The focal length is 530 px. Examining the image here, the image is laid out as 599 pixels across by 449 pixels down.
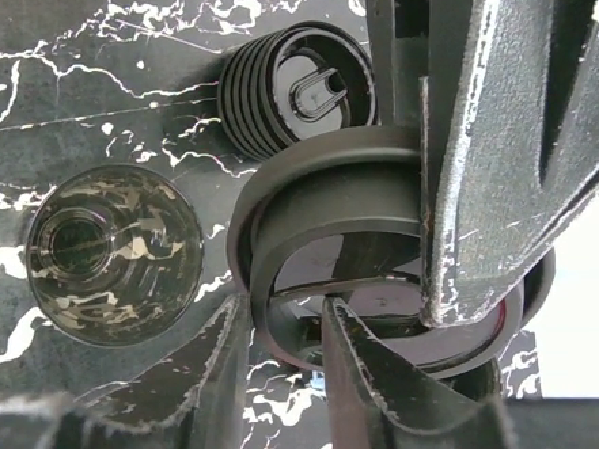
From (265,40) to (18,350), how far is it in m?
0.245

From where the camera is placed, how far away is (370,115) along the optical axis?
0.362 meters

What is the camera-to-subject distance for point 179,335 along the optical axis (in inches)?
14.68

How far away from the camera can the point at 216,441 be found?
0.272 feet

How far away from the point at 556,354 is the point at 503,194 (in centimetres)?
61.8

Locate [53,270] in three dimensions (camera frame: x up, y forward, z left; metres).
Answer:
(-0.028, 0.322, 0.151)

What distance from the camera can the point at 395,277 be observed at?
137mm

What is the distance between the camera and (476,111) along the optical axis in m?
0.097

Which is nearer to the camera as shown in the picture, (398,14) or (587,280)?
(398,14)

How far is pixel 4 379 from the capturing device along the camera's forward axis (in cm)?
30.8

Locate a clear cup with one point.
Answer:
(113, 252)

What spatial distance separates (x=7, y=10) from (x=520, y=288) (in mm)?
315

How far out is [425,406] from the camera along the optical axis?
0.241 ft

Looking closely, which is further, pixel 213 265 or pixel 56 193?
pixel 213 265

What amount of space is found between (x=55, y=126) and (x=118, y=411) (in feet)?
0.960

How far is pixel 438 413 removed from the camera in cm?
7.1

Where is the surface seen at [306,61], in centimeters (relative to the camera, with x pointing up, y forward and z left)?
(11.0, 36.1, -0.4)

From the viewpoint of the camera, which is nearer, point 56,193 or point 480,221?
point 480,221
